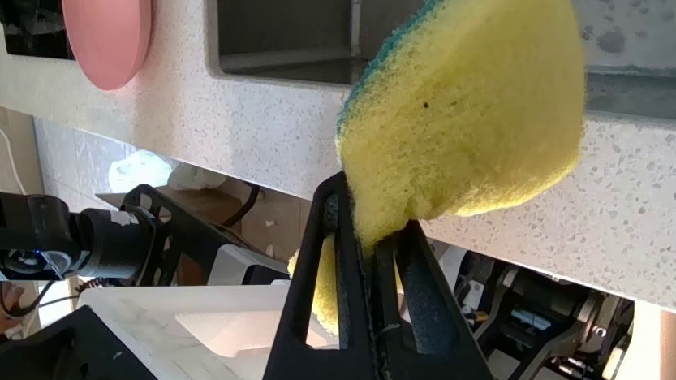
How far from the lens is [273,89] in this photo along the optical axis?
483 millimetres

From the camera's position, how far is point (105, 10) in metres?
0.627

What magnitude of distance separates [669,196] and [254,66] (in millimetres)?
415

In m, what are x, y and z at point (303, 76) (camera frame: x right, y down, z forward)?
(-0.034, -0.107, 0.505)

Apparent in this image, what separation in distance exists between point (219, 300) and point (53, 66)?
0.608 m

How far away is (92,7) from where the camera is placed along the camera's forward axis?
64.4 centimetres

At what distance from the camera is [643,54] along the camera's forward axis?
1.538ft

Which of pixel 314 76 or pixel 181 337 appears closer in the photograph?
pixel 181 337

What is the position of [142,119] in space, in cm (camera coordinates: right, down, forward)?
(-24.8, -8.9, 65.5)

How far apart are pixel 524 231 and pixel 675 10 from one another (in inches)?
10.04

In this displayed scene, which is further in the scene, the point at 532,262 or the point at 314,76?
the point at 314,76

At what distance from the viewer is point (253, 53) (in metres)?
0.588

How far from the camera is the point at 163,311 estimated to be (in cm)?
36.3

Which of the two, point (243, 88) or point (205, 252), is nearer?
point (243, 88)

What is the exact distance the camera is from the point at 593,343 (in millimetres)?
1055

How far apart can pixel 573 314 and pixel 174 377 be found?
0.922m

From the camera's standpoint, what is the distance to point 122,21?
0.604 meters

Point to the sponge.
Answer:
(470,91)
